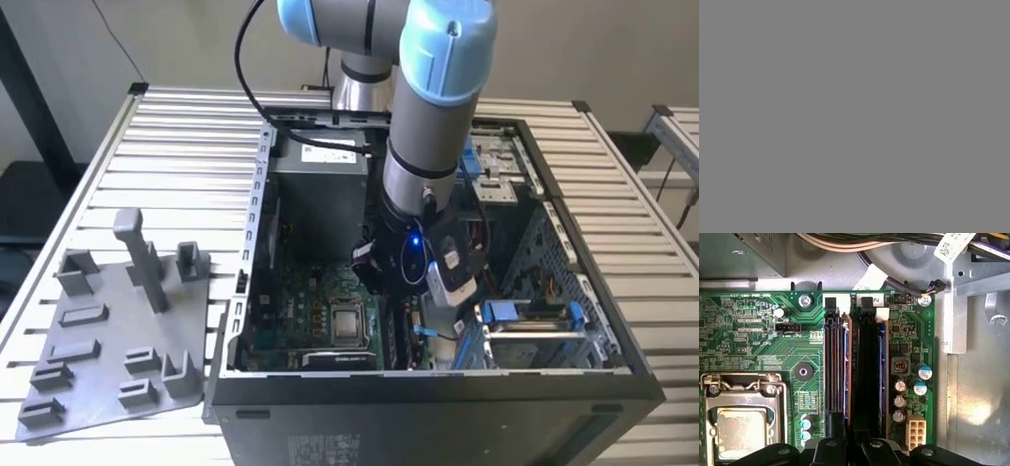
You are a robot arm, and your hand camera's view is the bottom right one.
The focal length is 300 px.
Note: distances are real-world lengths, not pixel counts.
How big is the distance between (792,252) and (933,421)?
0.142 m

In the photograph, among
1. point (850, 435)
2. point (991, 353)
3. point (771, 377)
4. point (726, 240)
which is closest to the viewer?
point (726, 240)

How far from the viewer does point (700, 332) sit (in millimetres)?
174

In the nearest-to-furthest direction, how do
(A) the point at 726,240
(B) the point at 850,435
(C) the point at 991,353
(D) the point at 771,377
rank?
(A) the point at 726,240
(B) the point at 850,435
(D) the point at 771,377
(C) the point at 991,353

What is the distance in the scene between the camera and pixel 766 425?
17.9 cm

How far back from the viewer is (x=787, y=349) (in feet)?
0.588

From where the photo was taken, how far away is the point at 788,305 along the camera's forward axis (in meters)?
0.177

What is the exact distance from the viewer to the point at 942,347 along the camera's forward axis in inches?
7.72

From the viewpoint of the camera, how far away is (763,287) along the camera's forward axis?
7.07 inches

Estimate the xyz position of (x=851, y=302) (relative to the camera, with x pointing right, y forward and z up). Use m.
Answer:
(-0.002, 0.164, 0.026)

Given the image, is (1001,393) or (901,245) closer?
(901,245)

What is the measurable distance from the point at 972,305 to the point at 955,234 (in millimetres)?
62

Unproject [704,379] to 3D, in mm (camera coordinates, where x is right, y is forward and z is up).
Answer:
(-92, 174, -19)

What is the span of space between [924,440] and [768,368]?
0.102 m

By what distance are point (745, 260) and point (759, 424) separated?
0.334ft

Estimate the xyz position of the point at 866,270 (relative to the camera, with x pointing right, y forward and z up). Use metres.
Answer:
(0.007, 0.185, 0.050)

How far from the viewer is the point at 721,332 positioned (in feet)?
0.574

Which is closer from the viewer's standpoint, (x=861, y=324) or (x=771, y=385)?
(x=861, y=324)

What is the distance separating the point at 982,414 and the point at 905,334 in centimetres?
8.1

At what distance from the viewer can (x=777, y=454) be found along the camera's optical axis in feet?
0.333

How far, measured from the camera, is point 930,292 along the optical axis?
0.180m

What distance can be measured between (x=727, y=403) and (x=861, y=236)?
0.130 metres
